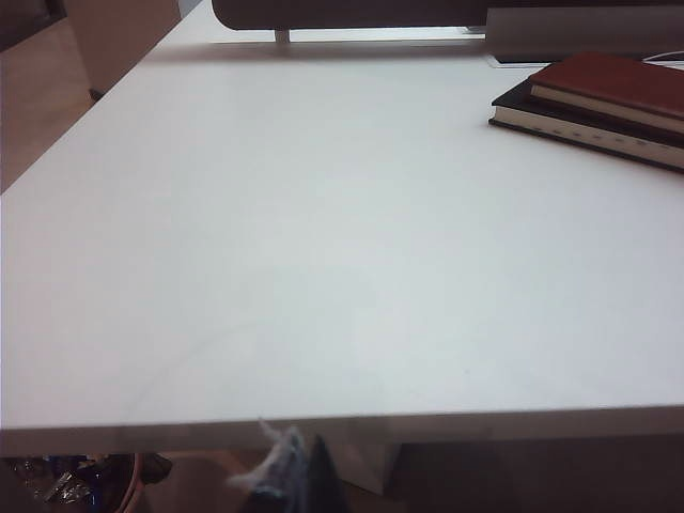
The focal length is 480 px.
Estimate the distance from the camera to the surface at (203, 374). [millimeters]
around 263 mm

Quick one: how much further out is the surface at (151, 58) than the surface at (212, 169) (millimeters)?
around 287 mm

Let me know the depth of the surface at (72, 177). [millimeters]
around 444 mm

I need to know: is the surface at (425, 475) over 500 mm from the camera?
yes

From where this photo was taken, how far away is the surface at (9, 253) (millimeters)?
around 355 mm

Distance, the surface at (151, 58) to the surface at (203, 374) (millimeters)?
around 640 mm

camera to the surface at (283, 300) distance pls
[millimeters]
around 308 mm

